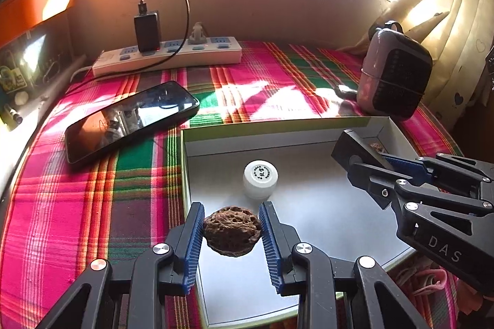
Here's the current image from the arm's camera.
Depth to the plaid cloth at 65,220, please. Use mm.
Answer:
140
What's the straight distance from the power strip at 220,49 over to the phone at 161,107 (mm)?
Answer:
155
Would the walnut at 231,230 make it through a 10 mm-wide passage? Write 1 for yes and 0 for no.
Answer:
0
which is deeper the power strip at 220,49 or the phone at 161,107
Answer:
power strip
